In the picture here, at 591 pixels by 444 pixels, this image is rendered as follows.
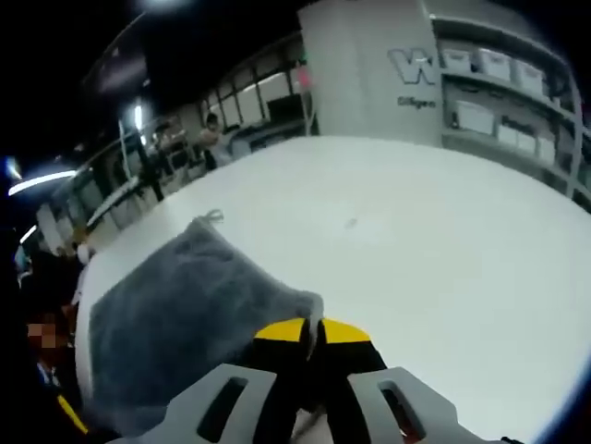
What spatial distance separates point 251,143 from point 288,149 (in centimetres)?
148.1

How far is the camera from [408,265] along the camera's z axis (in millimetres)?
201

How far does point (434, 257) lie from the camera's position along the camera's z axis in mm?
198

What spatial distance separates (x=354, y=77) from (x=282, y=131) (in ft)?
3.842

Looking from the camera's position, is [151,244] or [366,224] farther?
[151,244]

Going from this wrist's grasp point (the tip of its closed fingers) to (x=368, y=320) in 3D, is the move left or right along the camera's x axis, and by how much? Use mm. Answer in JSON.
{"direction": "right", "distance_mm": 44}

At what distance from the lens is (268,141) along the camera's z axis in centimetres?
214.3

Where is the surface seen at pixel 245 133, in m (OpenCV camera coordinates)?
(-0.755, -1.181, 2.073)

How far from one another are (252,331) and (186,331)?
73 mm

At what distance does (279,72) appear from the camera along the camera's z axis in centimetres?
282.3

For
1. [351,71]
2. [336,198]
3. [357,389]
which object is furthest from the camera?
[351,71]

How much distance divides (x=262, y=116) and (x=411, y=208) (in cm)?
439.1

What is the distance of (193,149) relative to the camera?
12.519ft

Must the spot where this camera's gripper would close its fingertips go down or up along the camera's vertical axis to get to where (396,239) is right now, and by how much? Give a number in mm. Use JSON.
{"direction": "up", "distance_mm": 46}

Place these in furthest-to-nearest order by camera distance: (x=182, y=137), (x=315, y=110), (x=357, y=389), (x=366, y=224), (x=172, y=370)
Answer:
(x=182, y=137) → (x=315, y=110) → (x=366, y=224) → (x=172, y=370) → (x=357, y=389)

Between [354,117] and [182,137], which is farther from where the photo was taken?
[182,137]

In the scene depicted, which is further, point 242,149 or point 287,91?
point 287,91

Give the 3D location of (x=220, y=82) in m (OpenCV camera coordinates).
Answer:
(-2.307, -3.918, 3.678)

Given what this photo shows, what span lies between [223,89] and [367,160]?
535.8cm

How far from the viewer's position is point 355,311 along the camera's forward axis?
171 mm

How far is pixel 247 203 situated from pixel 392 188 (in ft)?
0.986

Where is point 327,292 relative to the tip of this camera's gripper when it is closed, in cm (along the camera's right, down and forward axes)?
(0.9, 0.7, 6.7)

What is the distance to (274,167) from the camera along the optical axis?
57.7cm

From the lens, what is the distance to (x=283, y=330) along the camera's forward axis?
9.2 centimetres

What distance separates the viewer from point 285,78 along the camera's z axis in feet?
9.333

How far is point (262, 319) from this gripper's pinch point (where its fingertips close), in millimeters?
63

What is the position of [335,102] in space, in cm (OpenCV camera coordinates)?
(36.0, -168.2, 213.8)
